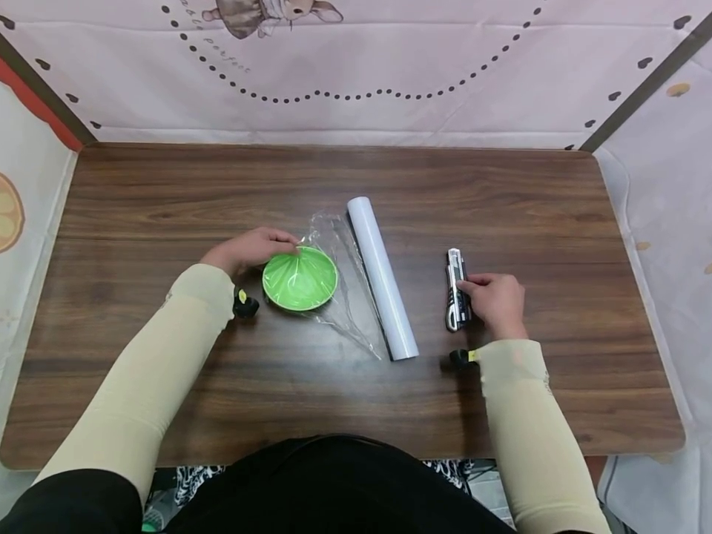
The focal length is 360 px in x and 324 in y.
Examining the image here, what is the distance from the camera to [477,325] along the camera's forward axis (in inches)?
23.28

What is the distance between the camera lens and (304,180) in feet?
2.157

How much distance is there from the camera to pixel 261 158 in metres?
0.667

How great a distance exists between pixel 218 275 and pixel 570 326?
0.557 meters

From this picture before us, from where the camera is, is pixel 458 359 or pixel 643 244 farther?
pixel 643 244

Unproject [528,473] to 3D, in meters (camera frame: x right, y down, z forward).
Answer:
(0.180, 0.241, 0.389)

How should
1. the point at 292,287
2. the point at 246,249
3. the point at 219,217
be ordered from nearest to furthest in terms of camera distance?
the point at 246,249 < the point at 292,287 < the point at 219,217

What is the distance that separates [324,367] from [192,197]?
402 millimetres

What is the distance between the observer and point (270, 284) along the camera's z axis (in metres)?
0.532

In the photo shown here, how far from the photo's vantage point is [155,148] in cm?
66.2

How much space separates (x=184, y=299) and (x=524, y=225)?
57.5cm

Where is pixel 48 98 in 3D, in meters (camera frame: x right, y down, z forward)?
(-0.489, -0.298, 0.550)

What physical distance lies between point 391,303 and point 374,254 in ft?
0.305

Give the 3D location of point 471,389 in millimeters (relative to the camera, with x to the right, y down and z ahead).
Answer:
(173, 205, 552)

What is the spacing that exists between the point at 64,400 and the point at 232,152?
0.520 metres

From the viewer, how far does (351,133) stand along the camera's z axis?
673 mm

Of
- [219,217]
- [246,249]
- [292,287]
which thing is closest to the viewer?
[246,249]

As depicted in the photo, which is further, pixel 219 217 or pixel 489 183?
pixel 489 183

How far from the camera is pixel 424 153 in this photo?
70.5 centimetres

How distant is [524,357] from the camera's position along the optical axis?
456mm

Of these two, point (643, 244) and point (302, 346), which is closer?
point (302, 346)

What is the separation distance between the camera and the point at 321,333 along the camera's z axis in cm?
56.9

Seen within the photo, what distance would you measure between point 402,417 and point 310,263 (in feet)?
0.944
